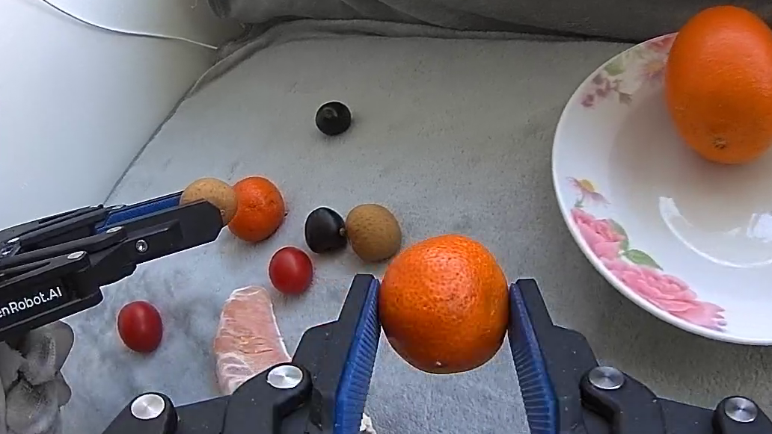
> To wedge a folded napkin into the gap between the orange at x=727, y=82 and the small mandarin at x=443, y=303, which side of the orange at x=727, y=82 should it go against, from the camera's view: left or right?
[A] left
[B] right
[A] left
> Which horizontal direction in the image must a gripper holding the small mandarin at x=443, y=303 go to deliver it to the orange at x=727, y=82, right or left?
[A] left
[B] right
[B] right
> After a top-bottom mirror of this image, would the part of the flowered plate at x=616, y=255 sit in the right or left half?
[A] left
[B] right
[B] right
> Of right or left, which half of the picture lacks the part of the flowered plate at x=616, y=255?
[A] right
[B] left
[B] left
